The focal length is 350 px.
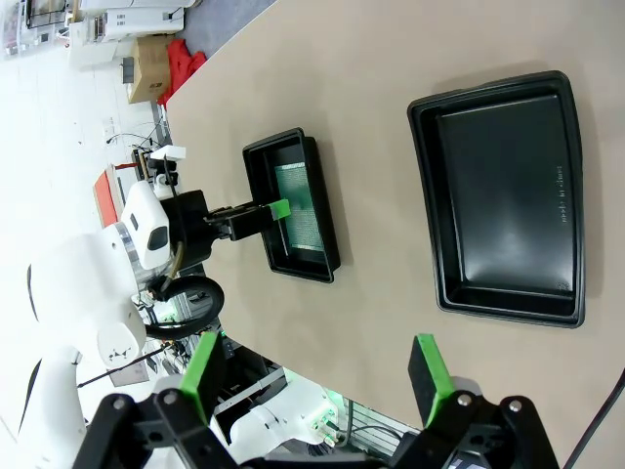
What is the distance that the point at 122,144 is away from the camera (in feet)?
9.411

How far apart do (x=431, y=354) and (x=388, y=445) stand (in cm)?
74.9

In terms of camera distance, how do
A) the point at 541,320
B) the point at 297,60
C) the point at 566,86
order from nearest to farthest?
the point at 566,86
the point at 541,320
the point at 297,60

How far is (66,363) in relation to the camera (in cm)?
35.5

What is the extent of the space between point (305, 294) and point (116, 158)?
3070mm

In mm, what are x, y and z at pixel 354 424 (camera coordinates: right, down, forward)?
(100, 436, 764)

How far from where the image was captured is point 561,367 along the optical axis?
25.3 cm

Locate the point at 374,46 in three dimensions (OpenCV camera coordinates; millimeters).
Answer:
(62, -197, 306)

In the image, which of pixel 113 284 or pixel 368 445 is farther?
pixel 368 445

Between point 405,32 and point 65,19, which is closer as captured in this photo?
point 405,32

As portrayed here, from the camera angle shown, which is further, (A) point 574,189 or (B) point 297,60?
(B) point 297,60

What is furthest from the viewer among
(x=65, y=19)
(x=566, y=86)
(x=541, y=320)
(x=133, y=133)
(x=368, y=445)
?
(x=133, y=133)

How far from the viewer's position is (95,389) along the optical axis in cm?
248.0

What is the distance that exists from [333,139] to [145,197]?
21.8cm

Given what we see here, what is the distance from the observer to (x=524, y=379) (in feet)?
0.938

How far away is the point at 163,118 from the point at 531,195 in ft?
11.037

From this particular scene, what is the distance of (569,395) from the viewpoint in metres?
0.248

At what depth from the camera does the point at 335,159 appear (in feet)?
1.303

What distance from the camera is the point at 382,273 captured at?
1.298ft

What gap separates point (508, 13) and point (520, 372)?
0.326m

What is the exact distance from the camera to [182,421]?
0.274 ft

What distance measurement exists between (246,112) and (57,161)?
2992 millimetres

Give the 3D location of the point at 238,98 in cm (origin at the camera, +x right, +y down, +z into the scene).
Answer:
(-11.5, -22.7, 50.4)
